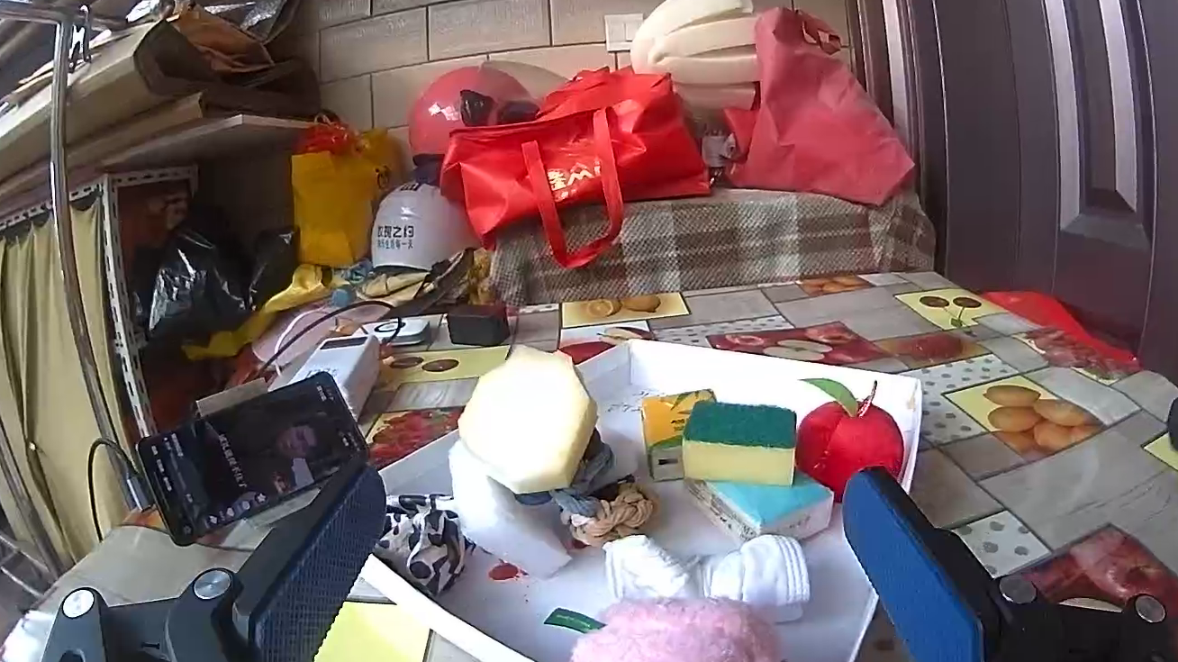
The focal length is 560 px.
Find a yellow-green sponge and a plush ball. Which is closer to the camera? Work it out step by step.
Yellow-green sponge: at (733, 444), depth ≈ 26.6 cm
Plush ball: at (698, 659), depth ≈ 14.0 cm
Depths: 14.0 < 26.6
Answer: plush ball
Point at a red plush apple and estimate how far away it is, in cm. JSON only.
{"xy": [847, 436], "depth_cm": 27.9}
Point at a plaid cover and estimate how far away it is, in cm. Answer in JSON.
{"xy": [733, 236], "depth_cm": 85.0}
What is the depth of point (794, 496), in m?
0.257
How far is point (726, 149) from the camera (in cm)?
97.2
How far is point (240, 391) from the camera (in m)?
0.316
